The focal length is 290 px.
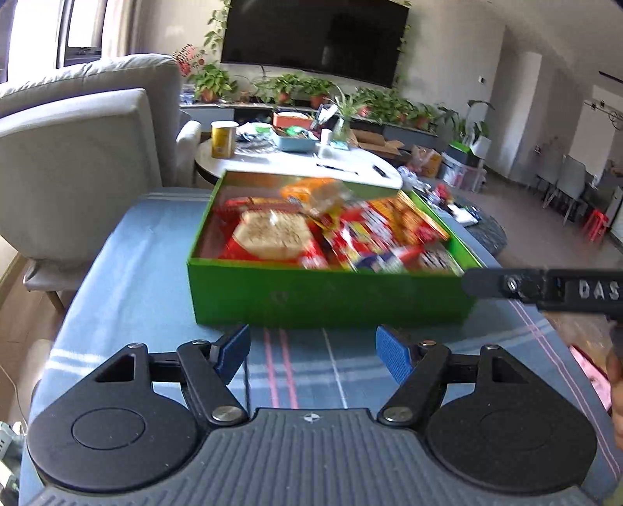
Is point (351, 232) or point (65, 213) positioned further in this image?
point (65, 213)

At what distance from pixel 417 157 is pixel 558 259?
164.1 centimetres

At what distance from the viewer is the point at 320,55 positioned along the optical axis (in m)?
2.042

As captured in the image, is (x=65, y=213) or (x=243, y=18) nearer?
(x=65, y=213)

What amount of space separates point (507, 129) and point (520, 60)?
1119 mm

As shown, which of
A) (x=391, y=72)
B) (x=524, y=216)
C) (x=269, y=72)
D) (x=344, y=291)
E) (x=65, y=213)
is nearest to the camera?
(x=344, y=291)

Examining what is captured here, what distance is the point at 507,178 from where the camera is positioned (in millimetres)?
3494

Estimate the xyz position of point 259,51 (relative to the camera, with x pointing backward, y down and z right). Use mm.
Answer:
(-1911, -1715, -422)

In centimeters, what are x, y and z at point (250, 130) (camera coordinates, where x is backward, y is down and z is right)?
(-104.7, -51.4, -24.1)

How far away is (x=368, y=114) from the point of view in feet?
7.703

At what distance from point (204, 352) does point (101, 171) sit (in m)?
0.495

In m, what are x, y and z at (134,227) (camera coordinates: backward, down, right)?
(-0.335, -0.046, -0.236)

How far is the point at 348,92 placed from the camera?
2336 mm

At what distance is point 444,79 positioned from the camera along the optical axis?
2.415 meters

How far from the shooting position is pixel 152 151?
1.496 feet

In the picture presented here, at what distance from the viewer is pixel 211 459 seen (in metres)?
0.044

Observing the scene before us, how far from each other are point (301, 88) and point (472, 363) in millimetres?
2496

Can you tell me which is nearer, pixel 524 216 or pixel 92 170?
pixel 92 170

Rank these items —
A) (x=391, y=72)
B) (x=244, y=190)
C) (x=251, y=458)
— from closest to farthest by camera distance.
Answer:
(x=251, y=458) → (x=244, y=190) → (x=391, y=72)

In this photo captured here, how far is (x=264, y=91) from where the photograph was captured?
208.1 cm

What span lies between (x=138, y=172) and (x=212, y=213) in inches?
11.05

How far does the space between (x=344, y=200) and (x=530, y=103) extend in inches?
172.94

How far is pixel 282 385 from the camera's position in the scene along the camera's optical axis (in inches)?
8.10
